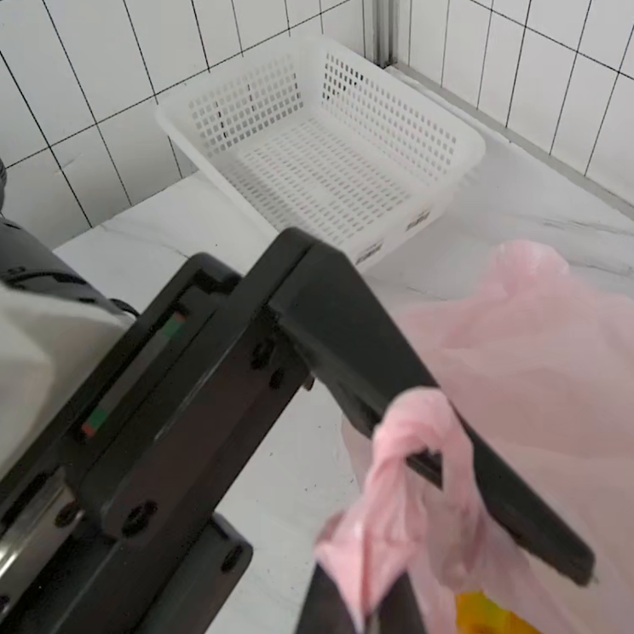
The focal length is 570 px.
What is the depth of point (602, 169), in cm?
74.8
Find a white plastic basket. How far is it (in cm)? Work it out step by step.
Position in the image: (337, 154)
Edge pixels: (254, 219), (371, 63)
Size in pixels = sqrt((371 - 254)**2 + (219 - 63)**2) = 195 px
Real size ~ 24.7 cm
Distance = focal length * real size / size in pixels = 570 * 24.7 / 195 = 72.2 cm
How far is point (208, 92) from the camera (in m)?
0.739
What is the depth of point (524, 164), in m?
0.766
